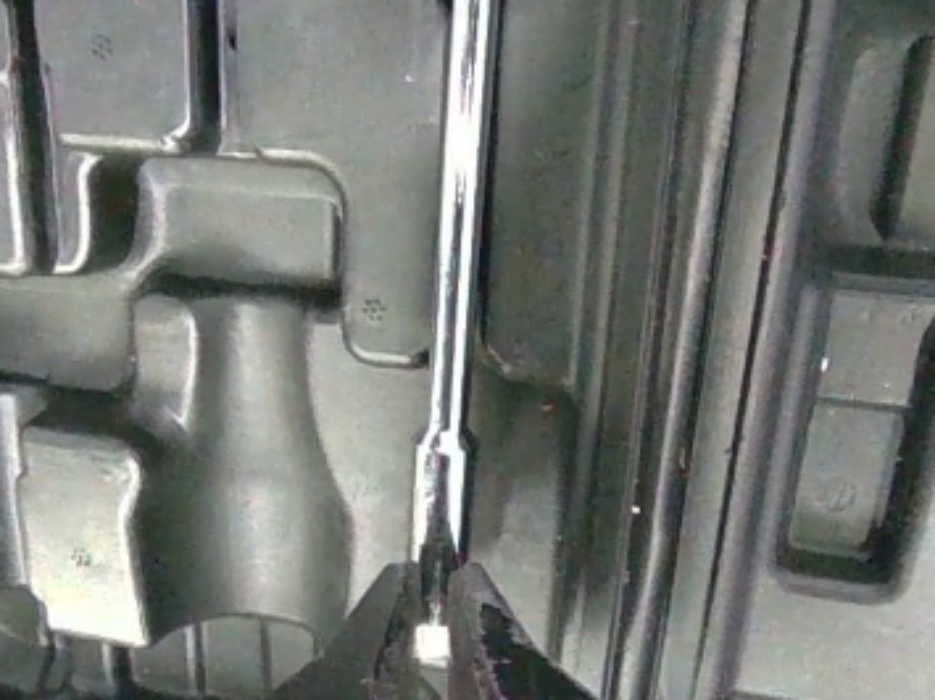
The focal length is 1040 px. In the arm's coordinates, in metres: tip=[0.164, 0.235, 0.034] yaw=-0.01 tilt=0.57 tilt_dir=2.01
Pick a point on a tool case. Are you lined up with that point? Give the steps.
Tool case: at (870, 406)
Going straight down, the gripper lands at: (445, 569)
Gap right in the picture ≈ 0.056 m
Gap up in the picture ≈ 0.030 m
Picture right, in the arm's axes = (cos(yaw), sin(yaw)) = (cos(-0.01), sin(-0.01)) = (1.000, -0.010)
Picture up, in the arm's axes = (-sin(yaw), cos(yaw)) = (0.010, 1.000)
Move = gap right * picture right + gap up * picture up = 0.056 * (1.000, -0.010) + 0.030 * (0.010, 1.000) = (0.056, 0.029) m
Target = tip + move = (0.164, 0.235) + (0.056, 0.029) = (0.220, 0.264) m
Length of the move = sqrt(0.056^2 + 0.029^2) = 0.063 m
Lined up (within 0.02 m)? 0.063 >= 0.02, so no
